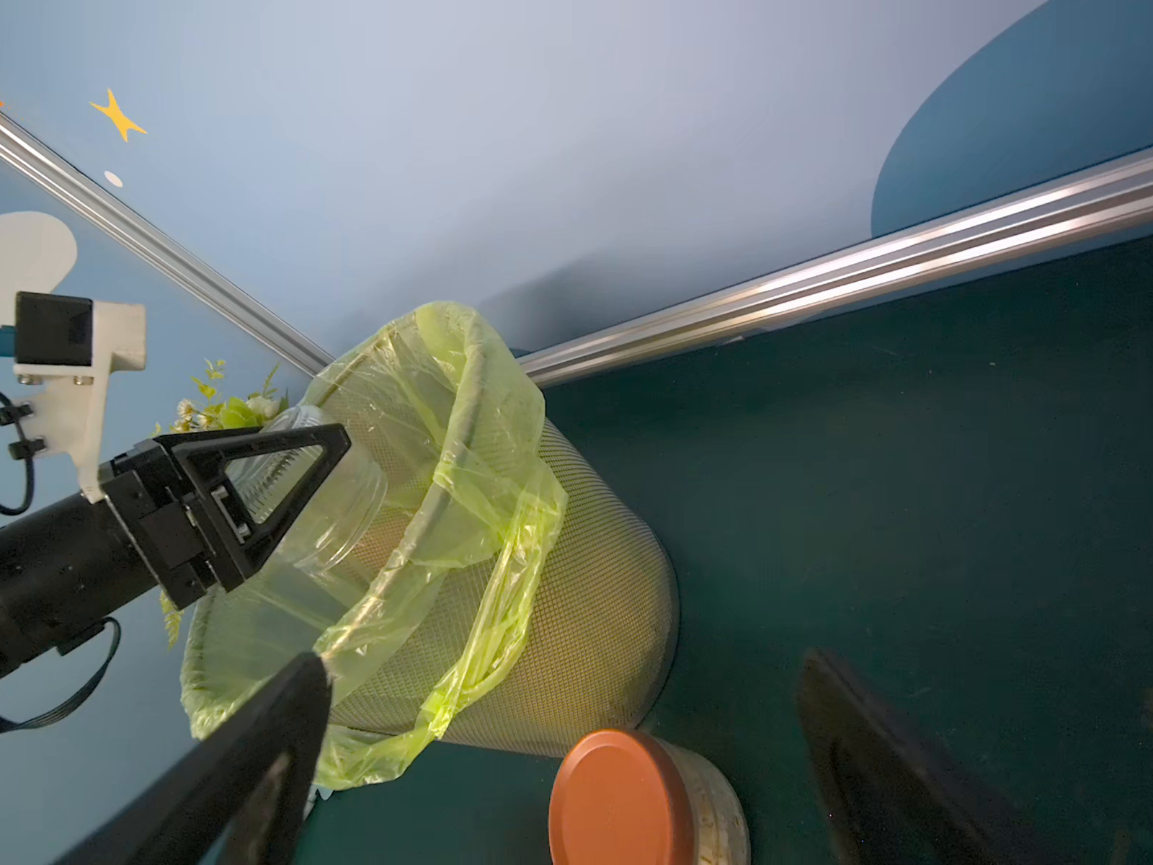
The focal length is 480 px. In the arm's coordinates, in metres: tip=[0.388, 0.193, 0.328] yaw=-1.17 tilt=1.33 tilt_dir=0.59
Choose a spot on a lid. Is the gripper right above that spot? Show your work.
Lid: at (619, 800)
Going straight down, the gripper lands at: (893, 856)
Gap right in the image ≈ -0.108 m
Gap up in the image ≈ 0.019 m
Image right, in the arm's axes = (cos(yaw), sin(yaw)) = (cos(-1.17), sin(-1.17)) = (0.390, -0.921)
Image up, in the arm's axes = (-sin(yaw), cos(yaw)) = (0.921, 0.390)
Move = gap right * image right + gap up * image up = -0.108 * (0.390, -0.921) + 0.019 * (0.921, 0.390) = (-0.025, 0.107) m
Goal = tip + move = (0.388, 0.193) + (-0.025, 0.107) = (0.363, 0.300) m
Length of the move = sqrt((-0.025)^2 + 0.107^2) = 0.110 m
Lined up (within 0.02 m)? 0.110 >= 0.02, so no
